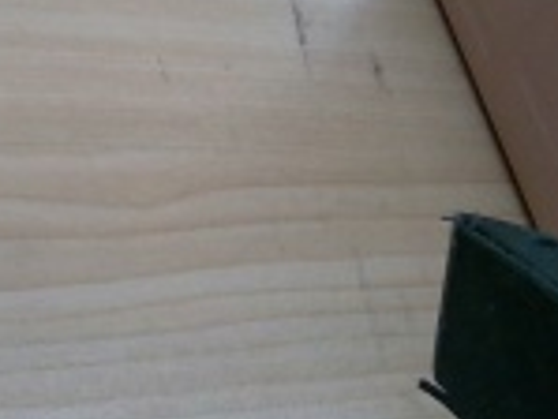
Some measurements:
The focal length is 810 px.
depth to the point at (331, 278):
7.9 in
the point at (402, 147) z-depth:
9.2 in
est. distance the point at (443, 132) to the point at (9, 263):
5.0 in
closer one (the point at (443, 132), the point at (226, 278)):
the point at (226, 278)
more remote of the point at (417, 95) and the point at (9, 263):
the point at (417, 95)
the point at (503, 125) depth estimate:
9.3 in
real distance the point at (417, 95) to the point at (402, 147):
0.9 in
